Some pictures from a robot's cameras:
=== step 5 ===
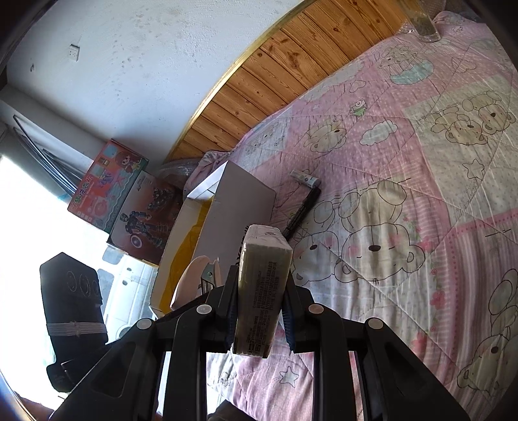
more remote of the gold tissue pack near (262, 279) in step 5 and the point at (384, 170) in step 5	The point at (384, 170) in step 5
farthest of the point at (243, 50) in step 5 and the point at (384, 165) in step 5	The point at (243, 50) in step 5
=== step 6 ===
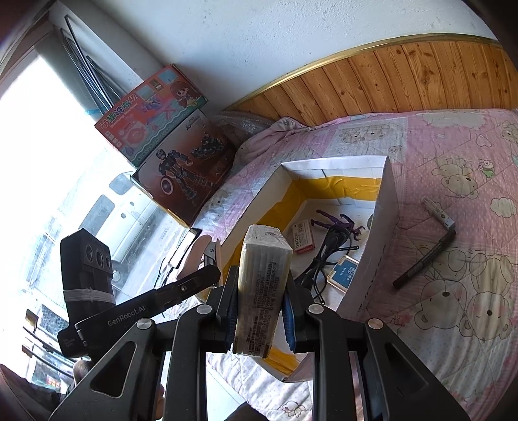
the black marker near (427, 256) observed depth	20.6 centimetres
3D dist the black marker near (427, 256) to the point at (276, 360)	25.0 centimetres
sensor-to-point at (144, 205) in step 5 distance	90.0 centimetres
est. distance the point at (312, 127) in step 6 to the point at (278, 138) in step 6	14.4 centimetres
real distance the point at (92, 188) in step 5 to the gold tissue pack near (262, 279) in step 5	108.5 centimetres
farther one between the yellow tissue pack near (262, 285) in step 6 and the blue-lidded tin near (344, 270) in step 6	The blue-lidded tin
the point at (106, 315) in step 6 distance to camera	9.8 centimetres
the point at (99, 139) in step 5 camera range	84.1 centimetres
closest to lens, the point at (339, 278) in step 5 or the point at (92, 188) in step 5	The point at (339, 278) in step 5
